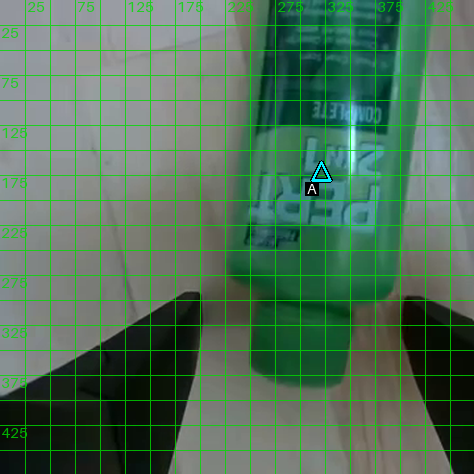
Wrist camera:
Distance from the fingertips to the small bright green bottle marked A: 4.1 cm.
